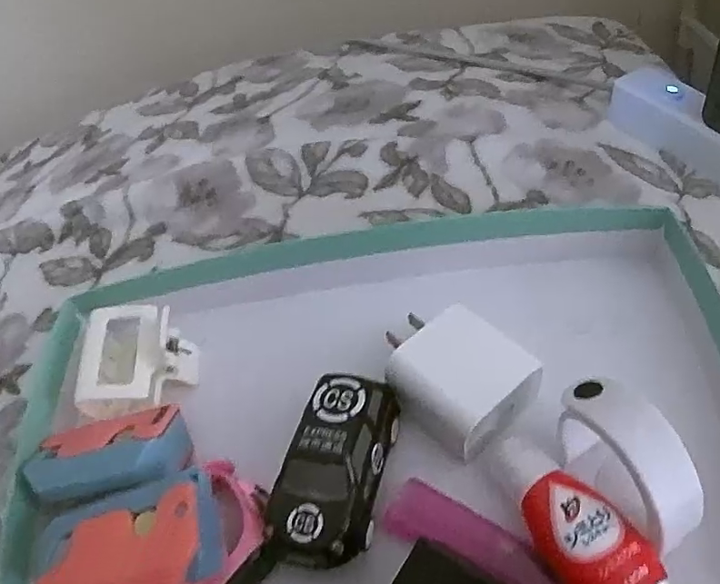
Please tell me the depth of the surface at (360, 316) as seen from the camera.

248 mm

What depth does the camera see the surface at (259, 193) at?

327 mm

How far into the scene is the surface at (707, 519), counting from the camera?

161 mm

